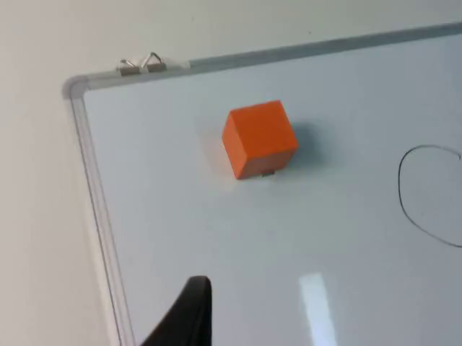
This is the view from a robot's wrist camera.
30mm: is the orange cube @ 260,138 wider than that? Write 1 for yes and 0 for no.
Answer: 1
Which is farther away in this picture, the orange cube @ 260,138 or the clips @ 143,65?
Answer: The clips
